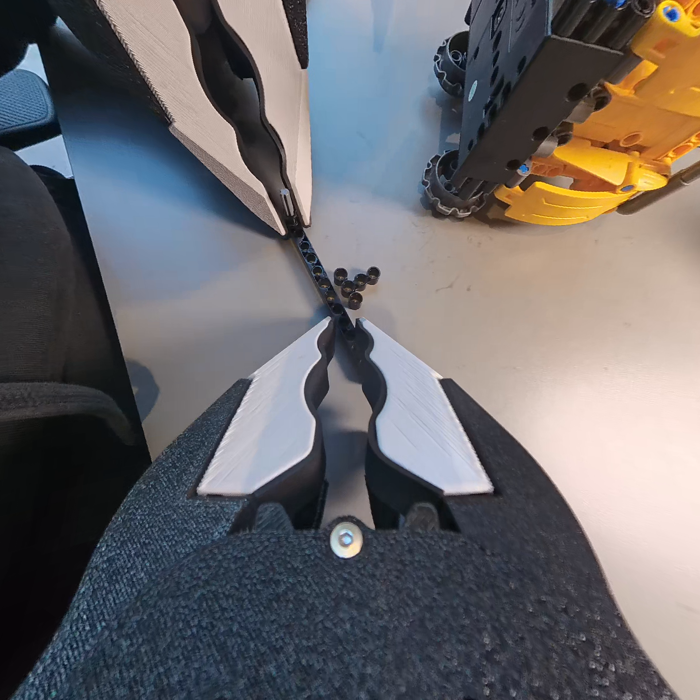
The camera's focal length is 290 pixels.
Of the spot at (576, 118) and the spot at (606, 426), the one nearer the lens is the spot at (576, 118).
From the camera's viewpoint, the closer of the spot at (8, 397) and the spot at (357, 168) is the spot at (8, 397).
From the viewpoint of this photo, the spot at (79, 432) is 130 mm away.
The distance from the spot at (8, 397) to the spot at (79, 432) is 40 mm.
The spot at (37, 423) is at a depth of 117 mm.
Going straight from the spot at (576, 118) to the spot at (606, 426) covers 146 mm.
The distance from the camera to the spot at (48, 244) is 139 mm.
